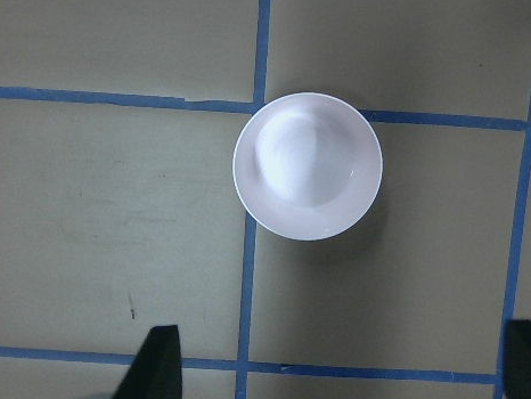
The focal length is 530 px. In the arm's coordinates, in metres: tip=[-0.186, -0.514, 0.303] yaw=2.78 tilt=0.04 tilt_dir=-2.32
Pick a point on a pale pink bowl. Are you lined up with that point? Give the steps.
Pale pink bowl: pixel (308, 165)
Spot straight below the gripper: (308, 183)
Error right in the image ≈ 0.000 m
Error up in the image ≈ 0.016 m
Image right, in the arm's axes = (cos(yaw), sin(yaw)) = (cos(2.78), sin(2.78)) = (-0.935, 0.354)
Image up, in the arm's axes = (-sin(yaw), cos(yaw)) = (-0.354, -0.935)
Move = error right · image right + error up · image up = 0.000 · (-0.935, 0.354) + 0.016 · (-0.354, -0.935) = (-0.006, -0.015) m
Target = tip + move = (-0.186, -0.514) + (-0.006, -0.015) = (-0.192, -0.529) m
Length of the move = √((-0.006)² + (-0.015)²) = 0.016 m
Lined up (within 0.02 m)? 0.016 < 0.02, so yes
